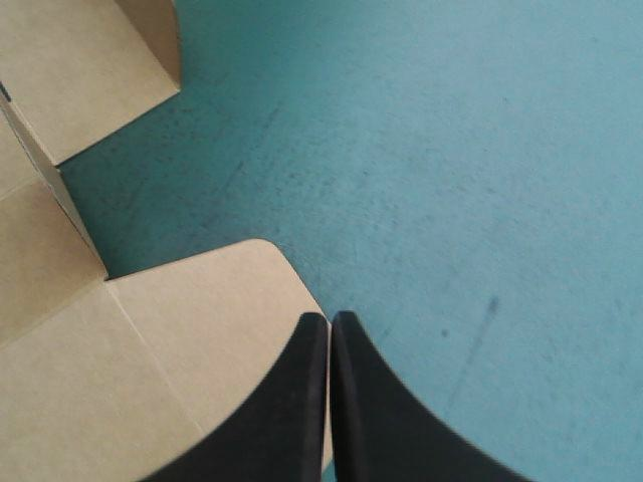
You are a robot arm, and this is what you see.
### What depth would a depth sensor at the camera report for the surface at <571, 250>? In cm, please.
~34.1 cm.

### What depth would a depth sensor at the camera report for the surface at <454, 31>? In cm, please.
~38.1 cm.

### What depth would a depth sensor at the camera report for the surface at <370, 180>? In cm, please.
~35.1 cm.

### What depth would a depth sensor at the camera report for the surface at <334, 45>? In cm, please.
~37.6 cm.

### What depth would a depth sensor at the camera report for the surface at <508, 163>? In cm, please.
~35.6 cm.

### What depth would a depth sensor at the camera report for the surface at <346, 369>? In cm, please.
~9.1 cm.

